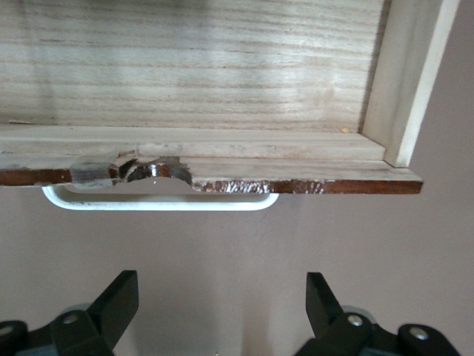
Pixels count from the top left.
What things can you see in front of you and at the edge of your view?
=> A wooden drawer, a white handle, a plain greyish surface and two black gripper fingers.
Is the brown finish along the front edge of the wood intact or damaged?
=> It is damaged, with chipped and worn patches along the edge.
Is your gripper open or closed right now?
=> Your gripper is open, with its two fingers spread apart.
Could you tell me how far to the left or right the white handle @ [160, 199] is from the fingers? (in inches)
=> 1.9 inches left
